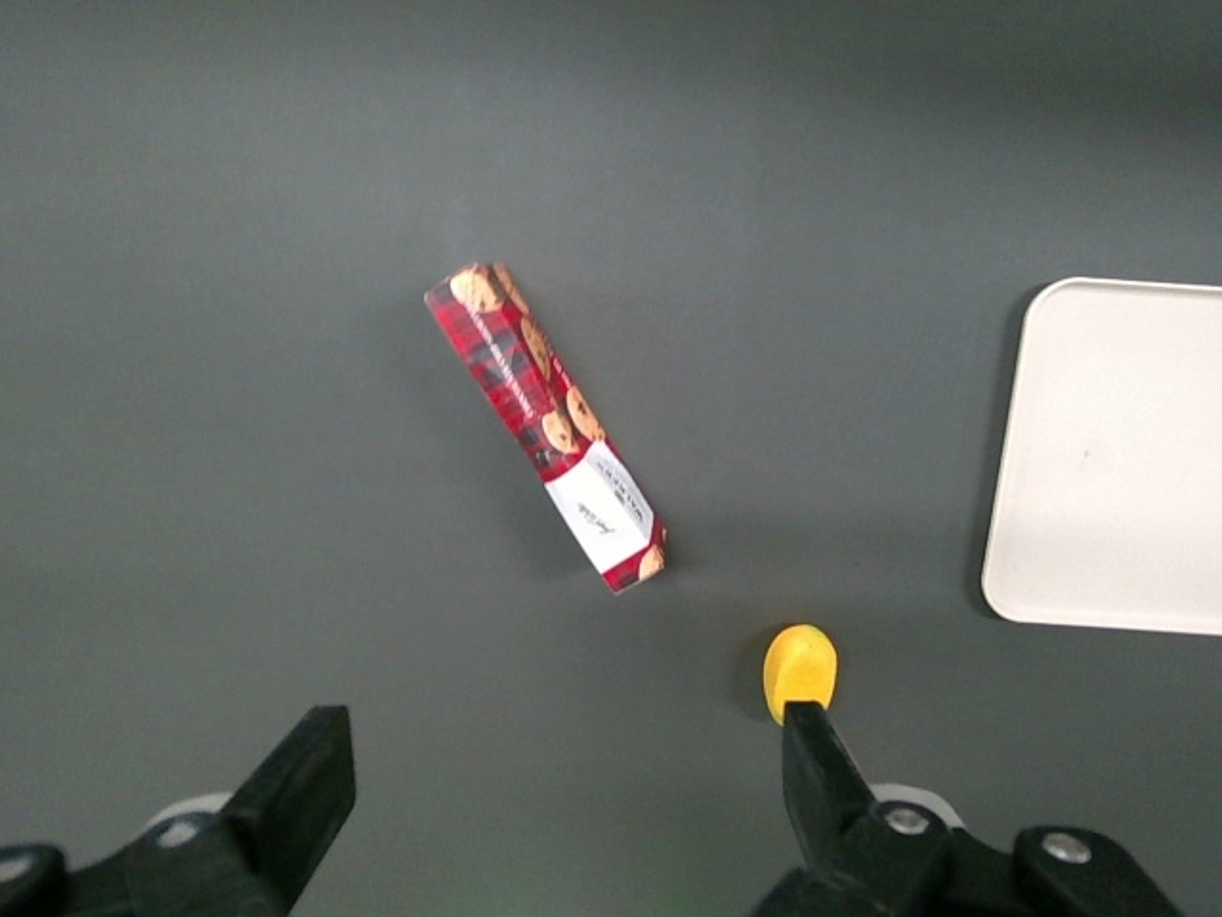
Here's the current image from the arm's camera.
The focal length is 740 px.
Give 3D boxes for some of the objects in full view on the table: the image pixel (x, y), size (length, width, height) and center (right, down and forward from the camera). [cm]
- red plaid cookie box: [480, 308], [23.2, 5.0, 8.8], [-3.7, -2.5, 52.2] cm

